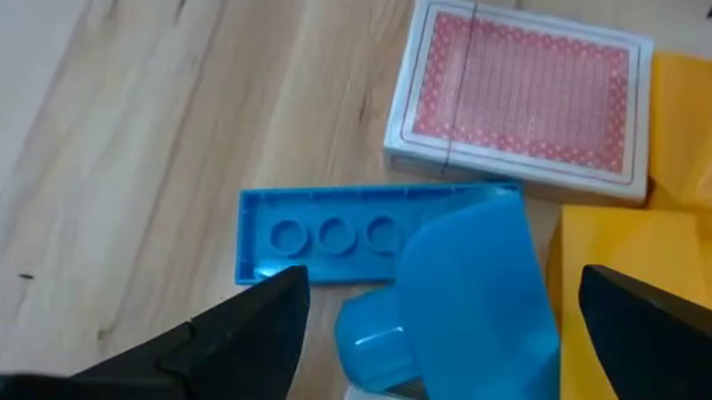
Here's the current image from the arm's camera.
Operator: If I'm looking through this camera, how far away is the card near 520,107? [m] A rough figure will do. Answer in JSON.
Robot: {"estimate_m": 0.16}
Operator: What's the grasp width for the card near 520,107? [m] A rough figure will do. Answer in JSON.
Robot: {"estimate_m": 0.09}
